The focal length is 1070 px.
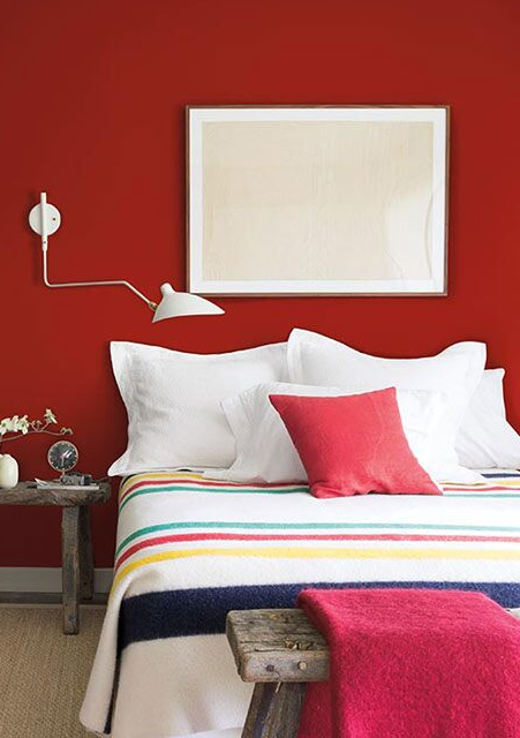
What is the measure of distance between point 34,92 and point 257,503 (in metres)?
2.06

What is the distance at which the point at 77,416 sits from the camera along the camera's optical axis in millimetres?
4332

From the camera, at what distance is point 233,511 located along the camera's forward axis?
2.98 metres

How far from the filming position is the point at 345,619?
206 centimetres

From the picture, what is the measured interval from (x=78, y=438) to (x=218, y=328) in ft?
2.36

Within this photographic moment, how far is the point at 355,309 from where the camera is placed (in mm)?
4359

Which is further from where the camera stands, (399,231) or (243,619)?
(399,231)

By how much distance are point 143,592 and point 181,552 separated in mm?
144

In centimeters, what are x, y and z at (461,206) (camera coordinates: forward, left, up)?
(435, -82, 66)

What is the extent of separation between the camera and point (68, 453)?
13.7 ft

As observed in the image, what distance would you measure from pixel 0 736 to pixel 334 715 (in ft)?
4.40

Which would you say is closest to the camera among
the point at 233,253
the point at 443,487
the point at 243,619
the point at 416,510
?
the point at 243,619

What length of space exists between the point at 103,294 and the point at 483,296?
5.06ft

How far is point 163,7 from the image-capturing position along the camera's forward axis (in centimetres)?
427

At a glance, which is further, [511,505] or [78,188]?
[78,188]

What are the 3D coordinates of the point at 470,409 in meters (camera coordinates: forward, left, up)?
(4.18, -0.82, -0.16)

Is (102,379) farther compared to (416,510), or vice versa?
(102,379)

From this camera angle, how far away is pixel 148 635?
2400mm

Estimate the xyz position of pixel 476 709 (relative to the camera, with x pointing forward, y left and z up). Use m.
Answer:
(2.01, -0.41, -0.64)

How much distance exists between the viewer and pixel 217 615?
7.90 feet

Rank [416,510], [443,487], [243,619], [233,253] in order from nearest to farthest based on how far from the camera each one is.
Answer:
[243,619], [416,510], [443,487], [233,253]

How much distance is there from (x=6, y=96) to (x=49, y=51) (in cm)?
25

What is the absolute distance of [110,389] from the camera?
14.2 ft
